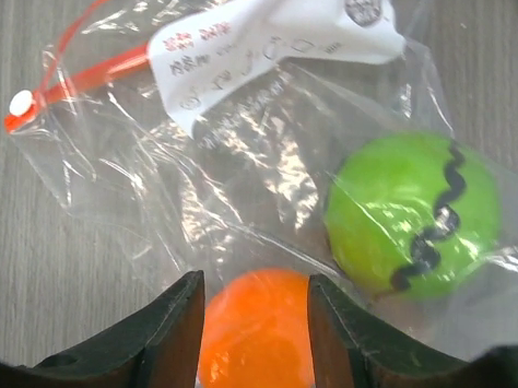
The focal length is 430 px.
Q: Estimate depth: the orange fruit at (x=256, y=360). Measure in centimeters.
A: 18.3 cm
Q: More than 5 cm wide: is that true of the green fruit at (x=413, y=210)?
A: yes
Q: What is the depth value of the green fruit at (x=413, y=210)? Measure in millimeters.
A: 187 mm
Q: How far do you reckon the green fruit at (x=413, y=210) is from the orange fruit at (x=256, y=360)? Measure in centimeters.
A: 9.4 cm
